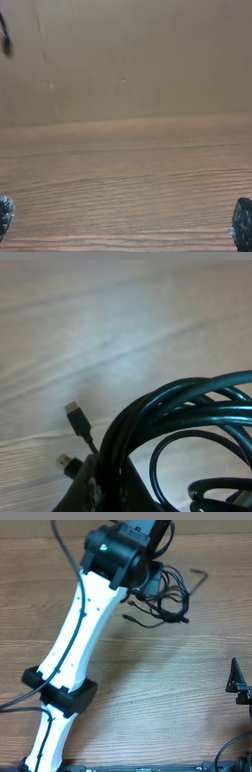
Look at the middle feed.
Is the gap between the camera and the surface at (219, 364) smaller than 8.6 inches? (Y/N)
N
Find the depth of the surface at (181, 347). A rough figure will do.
around 15 inches
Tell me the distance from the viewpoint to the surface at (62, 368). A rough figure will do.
around 15 inches
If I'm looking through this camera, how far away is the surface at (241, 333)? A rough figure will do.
around 16 inches
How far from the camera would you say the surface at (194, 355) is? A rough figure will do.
around 16 inches
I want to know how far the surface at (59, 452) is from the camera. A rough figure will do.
around 14 inches
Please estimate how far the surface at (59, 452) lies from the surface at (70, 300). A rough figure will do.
around 10 inches
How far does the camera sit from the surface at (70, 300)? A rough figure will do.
around 15 inches
